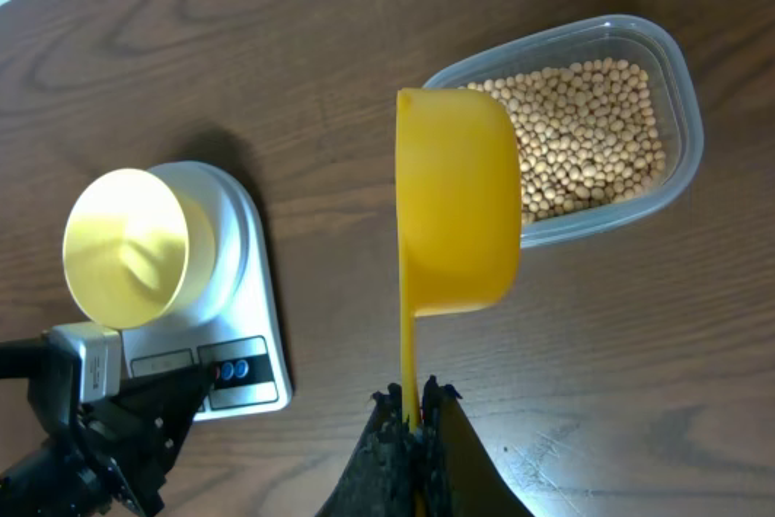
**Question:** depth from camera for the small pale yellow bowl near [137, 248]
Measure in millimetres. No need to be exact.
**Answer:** about 395mm

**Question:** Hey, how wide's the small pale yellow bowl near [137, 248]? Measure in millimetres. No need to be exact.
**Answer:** about 119mm

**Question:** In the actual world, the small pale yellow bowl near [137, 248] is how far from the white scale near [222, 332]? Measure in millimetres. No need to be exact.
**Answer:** about 102mm

